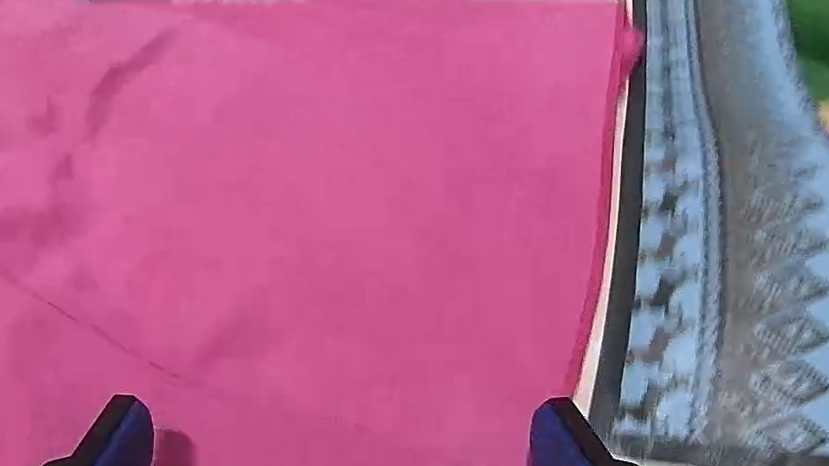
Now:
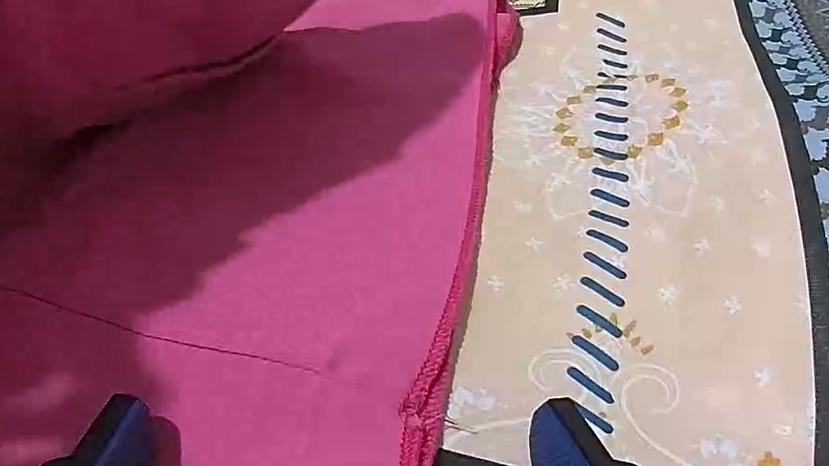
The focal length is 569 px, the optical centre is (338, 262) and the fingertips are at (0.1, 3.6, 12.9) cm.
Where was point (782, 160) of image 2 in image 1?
[614, 197]
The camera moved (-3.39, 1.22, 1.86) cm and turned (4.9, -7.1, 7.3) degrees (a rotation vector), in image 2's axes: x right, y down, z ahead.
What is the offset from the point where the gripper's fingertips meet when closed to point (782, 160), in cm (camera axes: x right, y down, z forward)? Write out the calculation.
Same point in image 1: (614, 197)
Lens distortion: too large to triangulate
Depth ~ 13.5 cm
Right of the camera ~ 13.9 cm
Down from the camera ~ -3.2 cm
Offset = (right, down, depth) - fingertips = (13.9, -3.2, 13.5) - (0.1, 3.6, 12.9) = (13.8, -6.8, 0.6) cm
Would the fingertips close on that exact spot? no
